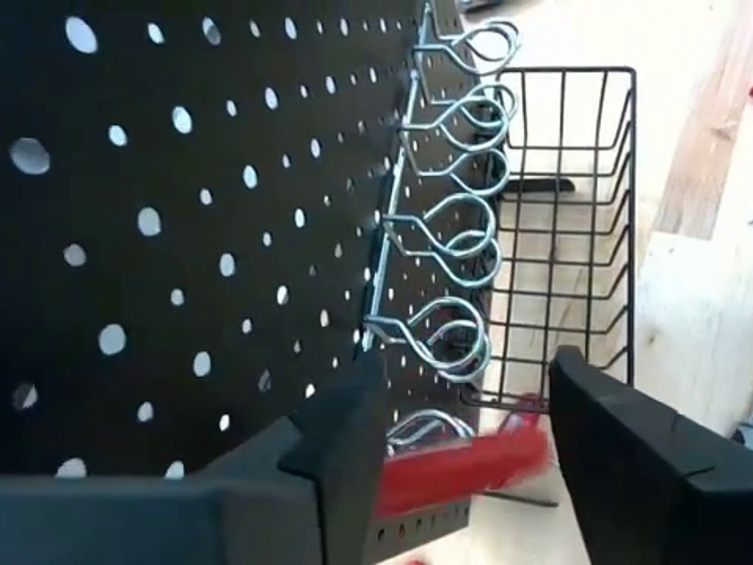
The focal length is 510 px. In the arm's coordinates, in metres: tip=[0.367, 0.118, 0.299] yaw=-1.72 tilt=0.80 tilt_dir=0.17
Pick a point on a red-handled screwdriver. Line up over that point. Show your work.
Red-handled screwdriver: pixel (461, 455)
Going straight down, the gripper lands at: (569, 463)
Error right in the picture ≈ -0.011 m
Error up in the picture ≈ -0.014 m
Picture right, in the arm's axes = (cos(yaw), sin(yaw)) = (cos(-1.72), sin(-1.72)) = (-0.149, -0.989)
Picture up, in the arm's axes = (-sin(yaw), cos(yaw)) = (0.989, -0.149)
Move = error right × picture right + error up × picture up = -0.011 × (-0.149, -0.989) + (-0.014) × (0.989, -0.149) = (-0.012, 0.013) m
Target = tip + move = (0.367, 0.118) + (-0.012, 0.013) = (0.355, 0.131) m
Length of the move = √((-0.012)² + 0.013²) = 0.018 m
Lined up already (within 0.02 m)? 0.018 < 0.02, so yes
